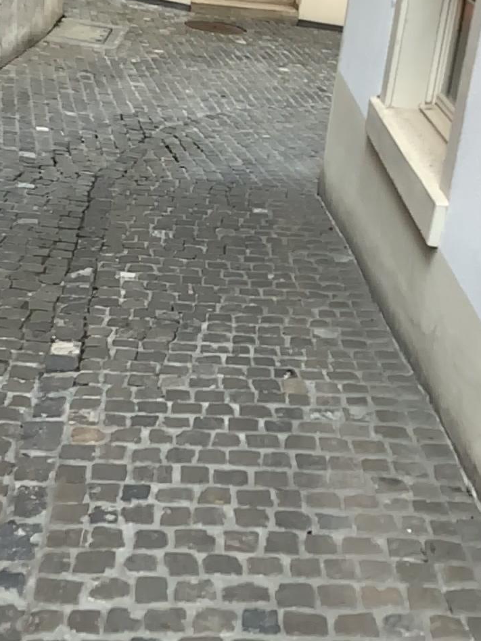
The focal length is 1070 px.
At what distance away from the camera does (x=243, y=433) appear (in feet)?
10.9

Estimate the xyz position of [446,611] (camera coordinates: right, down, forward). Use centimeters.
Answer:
(48, 67, 257)

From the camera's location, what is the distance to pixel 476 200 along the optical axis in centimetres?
326

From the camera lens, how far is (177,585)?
2612mm

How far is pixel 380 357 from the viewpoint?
3.99m

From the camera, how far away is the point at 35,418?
333 centimetres

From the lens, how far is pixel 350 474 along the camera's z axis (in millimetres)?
3146

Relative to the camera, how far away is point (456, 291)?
134 inches

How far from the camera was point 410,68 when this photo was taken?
4.77 m

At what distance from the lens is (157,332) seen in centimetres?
404
